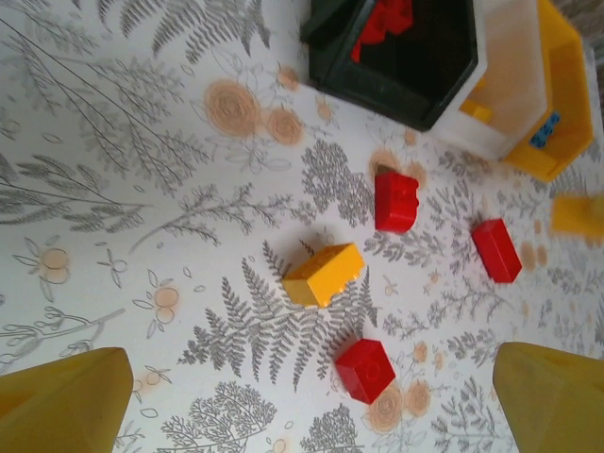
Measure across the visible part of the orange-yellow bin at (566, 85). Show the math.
Real size ≈ 18.5 cm
Edges: (539, 180), (574, 29)
Apparent size = √((574 − 539)² + (180 − 29)²) = 155 px
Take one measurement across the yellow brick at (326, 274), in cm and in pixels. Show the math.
Real size ≈ 5.7 cm
Edges: (291, 300), (359, 252)
Apparent size = √((359 − 291)² + (300 − 252)²) = 83 px
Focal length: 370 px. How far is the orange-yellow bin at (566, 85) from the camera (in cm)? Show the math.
Distance from the camera = focal length × real size ÷ apparent size = 370 × 18.5 ÷ 155 = 44.2 cm
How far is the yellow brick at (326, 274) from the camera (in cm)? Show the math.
Distance from the camera = focal length × real size ÷ apparent size = 370 × 5.7 ÷ 83 = 25.4 cm
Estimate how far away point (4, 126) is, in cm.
17.5
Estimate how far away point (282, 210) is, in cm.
26.0
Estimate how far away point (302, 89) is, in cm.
28.5
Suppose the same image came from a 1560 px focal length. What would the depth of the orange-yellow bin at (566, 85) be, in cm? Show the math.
Distance from the camera = focal length × real size ÷ apparent size = 1560 × 18.5 ÷ 155 = 186.2 cm
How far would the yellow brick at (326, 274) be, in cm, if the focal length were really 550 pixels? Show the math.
Distance from the camera = focal length × real size ÷ apparent size = 550 × 5.7 ÷ 83 = 37.8 cm
